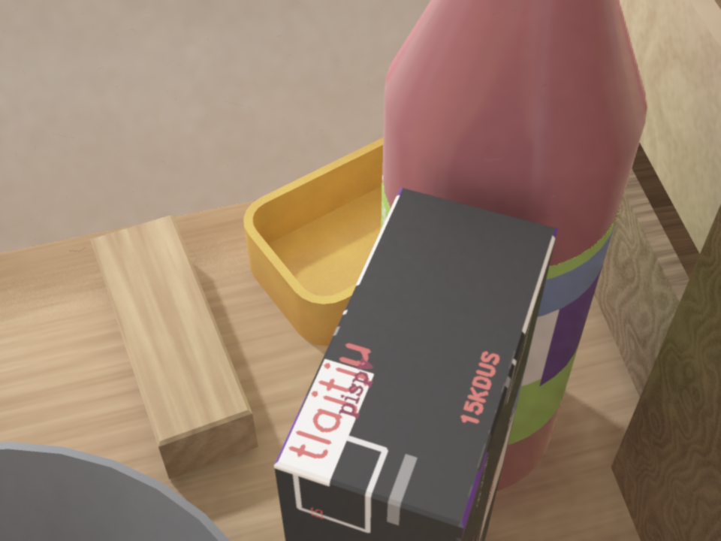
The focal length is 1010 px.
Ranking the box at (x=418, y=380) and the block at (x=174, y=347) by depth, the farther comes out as the block.
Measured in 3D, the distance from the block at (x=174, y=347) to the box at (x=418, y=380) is two hundred seventeen millimetres.
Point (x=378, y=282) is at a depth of two hundred forty-five millimetres.
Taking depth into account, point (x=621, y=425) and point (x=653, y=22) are one hundred seventy-four millimetres apart.
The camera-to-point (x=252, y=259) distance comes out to four hundred seventy-five millimetres.
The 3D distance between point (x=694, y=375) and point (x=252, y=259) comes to two hundred nineteen millimetres.
